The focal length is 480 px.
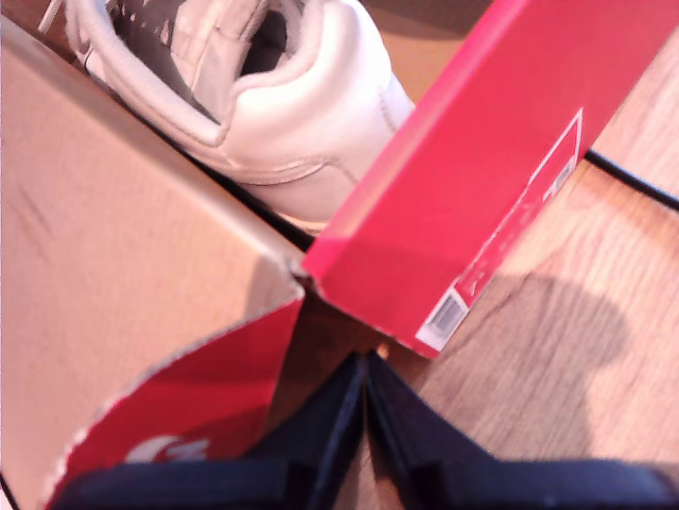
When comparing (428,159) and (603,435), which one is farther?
(603,435)

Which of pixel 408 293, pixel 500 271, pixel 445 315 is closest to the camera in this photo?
pixel 408 293

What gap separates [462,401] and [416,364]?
2.2 centimetres

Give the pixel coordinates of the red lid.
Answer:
[192, 426]

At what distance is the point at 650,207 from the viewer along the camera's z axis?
0.584 ft

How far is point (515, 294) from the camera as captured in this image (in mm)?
185

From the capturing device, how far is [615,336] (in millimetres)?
169

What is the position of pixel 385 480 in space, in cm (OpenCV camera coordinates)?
(0.7, 4.4, 9.9)

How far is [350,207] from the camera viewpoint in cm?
8.5

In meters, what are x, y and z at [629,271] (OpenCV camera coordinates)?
(0.100, 0.002, 0.174)

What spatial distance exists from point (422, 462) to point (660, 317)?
0.131m

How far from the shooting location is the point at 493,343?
0.182m

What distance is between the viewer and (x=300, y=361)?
0.207m

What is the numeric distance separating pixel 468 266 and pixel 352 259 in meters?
0.065

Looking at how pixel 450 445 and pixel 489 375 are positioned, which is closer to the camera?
pixel 450 445

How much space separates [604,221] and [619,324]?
0.040m

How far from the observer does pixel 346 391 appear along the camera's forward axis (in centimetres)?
10.5

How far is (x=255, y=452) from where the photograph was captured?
0.082 m
